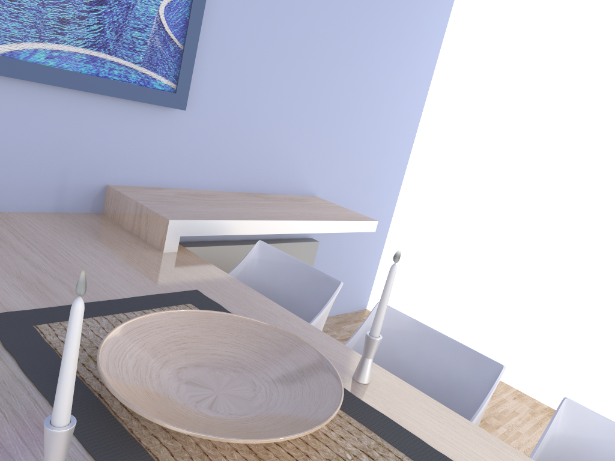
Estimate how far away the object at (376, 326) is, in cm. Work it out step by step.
Edges: (397, 250), (360, 383)
Actual span ~ 33.4 cm
Span in pixels = sqrt((397 - 360)**2 + (383 - 250)**2) = 138 px
Focal length ~ 530 px
Distance = focal length * actual span / span in pixels = 530 * 33.4 / 138 = 128.3 cm
